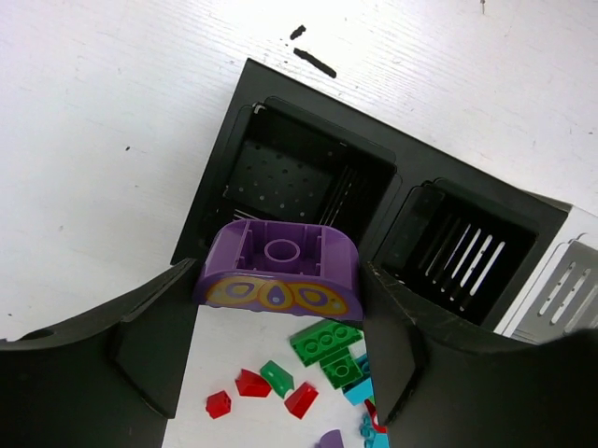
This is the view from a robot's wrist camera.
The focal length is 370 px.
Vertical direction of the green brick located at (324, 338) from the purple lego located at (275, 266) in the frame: down
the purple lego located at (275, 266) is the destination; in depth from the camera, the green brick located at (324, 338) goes closer
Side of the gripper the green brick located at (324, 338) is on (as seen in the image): right
